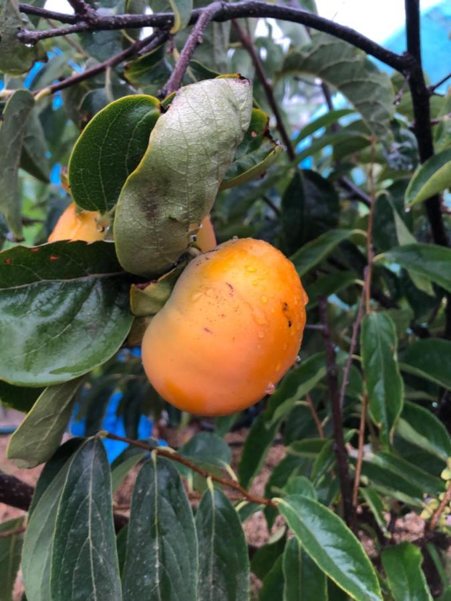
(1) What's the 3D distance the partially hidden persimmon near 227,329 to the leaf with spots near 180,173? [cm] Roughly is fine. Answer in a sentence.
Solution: The real-world distance between the partially hidden persimmon near 227,329 and the leaf with spots near 180,173 is approximately 7 cm.
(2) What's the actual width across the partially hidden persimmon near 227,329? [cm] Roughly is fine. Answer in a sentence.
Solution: The partially hidden persimmon near 227,329 has a width of 8 cm.
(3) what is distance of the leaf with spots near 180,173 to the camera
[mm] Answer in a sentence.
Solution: From the viewpoint of this photo, the leaf with spots near 180,173 is 310 mm away.
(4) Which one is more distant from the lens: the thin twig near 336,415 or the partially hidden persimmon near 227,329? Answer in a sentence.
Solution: Given the thin twig near 336,415 and the partially hidden persimmon near 227,329, the farther one from the lens is the thin twig.
